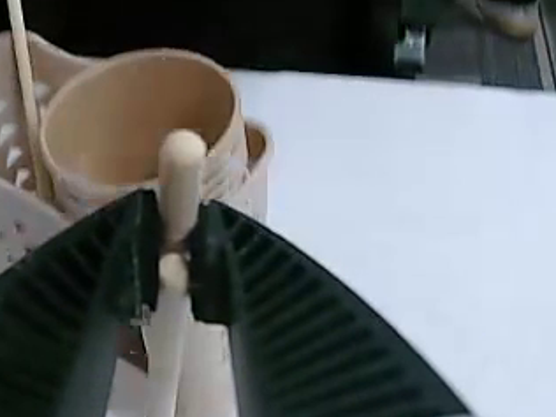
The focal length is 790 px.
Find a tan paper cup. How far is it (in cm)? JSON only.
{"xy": [108, 122], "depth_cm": 32.9}
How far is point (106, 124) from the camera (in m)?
0.328
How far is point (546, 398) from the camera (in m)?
0.386
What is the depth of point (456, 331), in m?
0.413
